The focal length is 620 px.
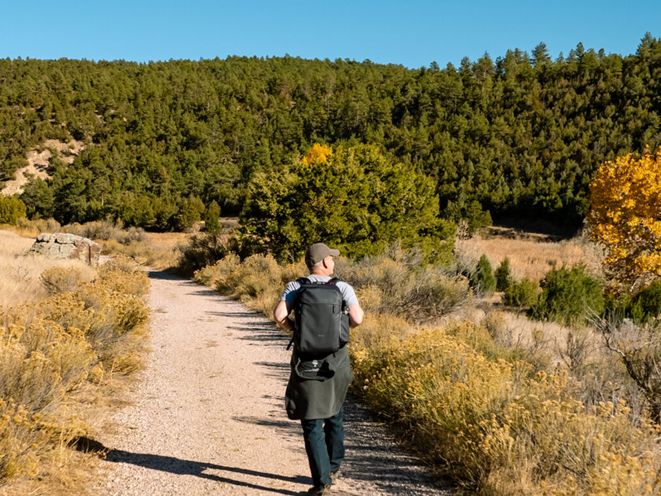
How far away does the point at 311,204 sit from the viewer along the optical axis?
21519 mm

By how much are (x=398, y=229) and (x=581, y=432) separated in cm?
1723

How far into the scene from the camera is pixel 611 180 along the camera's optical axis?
20996 millimetres

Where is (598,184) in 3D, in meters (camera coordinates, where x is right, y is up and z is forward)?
(8.37, 2.08, 21.39)

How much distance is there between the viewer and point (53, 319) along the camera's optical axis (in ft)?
25.3

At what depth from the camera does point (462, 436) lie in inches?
205

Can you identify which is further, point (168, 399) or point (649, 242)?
point (649, 242)

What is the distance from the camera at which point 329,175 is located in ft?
71.3

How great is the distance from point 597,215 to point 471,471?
1842 centimetres

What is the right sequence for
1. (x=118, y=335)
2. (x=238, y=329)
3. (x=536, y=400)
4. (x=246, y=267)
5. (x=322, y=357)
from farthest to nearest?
(x=246, y=267)
(x=238, y=329)
(x=118, y=335)
(x=536, y=400)
(x=322, y=357)

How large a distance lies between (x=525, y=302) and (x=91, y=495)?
669 inches

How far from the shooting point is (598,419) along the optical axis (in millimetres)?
4870

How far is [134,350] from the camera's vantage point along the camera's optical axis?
8.55 meters

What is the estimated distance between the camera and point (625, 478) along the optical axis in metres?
3.86

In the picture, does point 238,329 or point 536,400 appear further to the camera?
point 238,329

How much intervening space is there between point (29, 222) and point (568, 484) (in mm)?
53299

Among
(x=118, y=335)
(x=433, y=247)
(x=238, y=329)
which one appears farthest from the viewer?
(x=433, y=247)

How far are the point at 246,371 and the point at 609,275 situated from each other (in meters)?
16.0

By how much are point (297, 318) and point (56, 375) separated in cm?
211

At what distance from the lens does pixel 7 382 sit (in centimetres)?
453

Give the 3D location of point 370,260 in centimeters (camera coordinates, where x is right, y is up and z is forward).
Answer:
(95, -33, 1762)

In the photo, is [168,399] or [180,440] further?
[168,399]

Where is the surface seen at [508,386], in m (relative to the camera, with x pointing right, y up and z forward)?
(1.52, -1.23, 5.83)
